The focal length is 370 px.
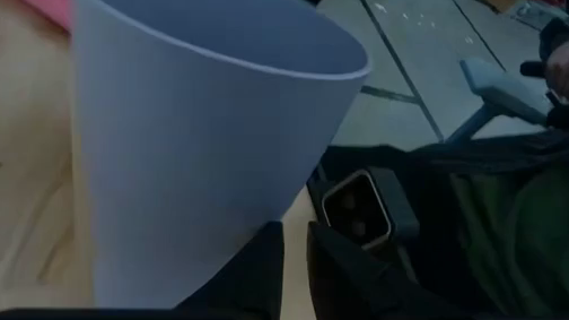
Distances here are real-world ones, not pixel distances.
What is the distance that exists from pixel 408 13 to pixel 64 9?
2472mm

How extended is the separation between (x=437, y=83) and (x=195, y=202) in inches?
84.65

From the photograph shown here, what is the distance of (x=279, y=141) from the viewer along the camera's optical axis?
0.086 metres

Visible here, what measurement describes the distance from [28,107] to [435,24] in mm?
2711

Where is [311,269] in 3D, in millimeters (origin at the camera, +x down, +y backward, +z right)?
(29, -97, 7)

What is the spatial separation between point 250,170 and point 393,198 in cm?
14.5

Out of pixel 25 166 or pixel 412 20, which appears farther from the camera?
pixel 412 20

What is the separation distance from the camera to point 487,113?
2.022 ft

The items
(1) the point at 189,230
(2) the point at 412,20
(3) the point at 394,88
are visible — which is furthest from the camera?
(2) the point at 412,20

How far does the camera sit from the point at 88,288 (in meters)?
0.156

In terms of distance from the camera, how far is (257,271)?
0.235 ft

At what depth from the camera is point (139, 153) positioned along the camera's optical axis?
0.085m

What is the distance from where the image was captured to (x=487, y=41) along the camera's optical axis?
110.99 inches

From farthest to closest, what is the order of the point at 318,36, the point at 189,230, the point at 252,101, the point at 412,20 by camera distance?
the point at 412,20
the point at 318,36
the point at 189,230
the point at 252,101

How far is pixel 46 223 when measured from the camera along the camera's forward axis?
0.162 metres

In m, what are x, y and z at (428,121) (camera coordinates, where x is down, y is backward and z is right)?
(-0.179, -1.776, 0.678)

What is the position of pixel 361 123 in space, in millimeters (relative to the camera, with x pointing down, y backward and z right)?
(-143, -1501, 309)

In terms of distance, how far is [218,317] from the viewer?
3.5 cm

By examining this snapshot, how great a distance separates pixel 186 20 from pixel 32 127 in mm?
116

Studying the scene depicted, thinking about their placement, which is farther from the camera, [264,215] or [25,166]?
[25,166]

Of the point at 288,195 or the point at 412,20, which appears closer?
the point at 288,195

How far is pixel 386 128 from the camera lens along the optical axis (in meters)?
1.567

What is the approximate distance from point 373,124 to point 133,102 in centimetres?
151.6
